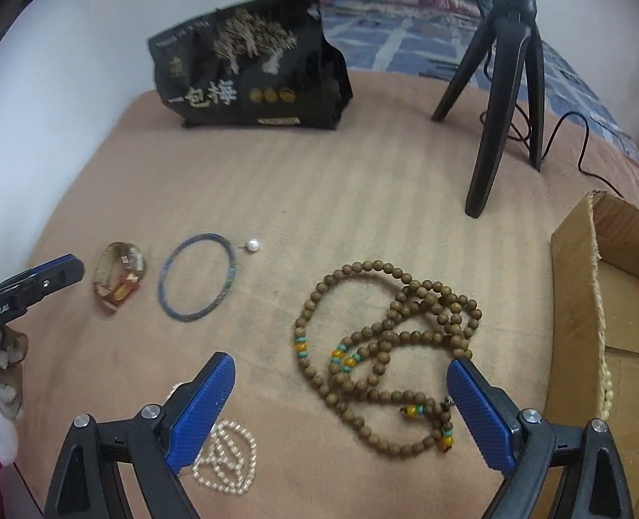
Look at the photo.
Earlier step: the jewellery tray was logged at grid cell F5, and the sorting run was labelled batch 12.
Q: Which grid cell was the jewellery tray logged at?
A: Grid cell F5
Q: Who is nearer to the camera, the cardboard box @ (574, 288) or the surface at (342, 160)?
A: The cardboard box @ (574, 288) sits closer.
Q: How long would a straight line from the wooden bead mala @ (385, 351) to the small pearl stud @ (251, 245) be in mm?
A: Roughly 112 millimetres in a straight line.
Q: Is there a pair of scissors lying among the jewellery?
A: No, there are no scissors among the jewellery.
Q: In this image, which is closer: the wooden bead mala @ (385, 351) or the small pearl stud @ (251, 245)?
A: The nearer one is the wooden bead mala.
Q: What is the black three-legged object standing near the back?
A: It is a small tripod.
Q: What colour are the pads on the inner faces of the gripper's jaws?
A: Blue
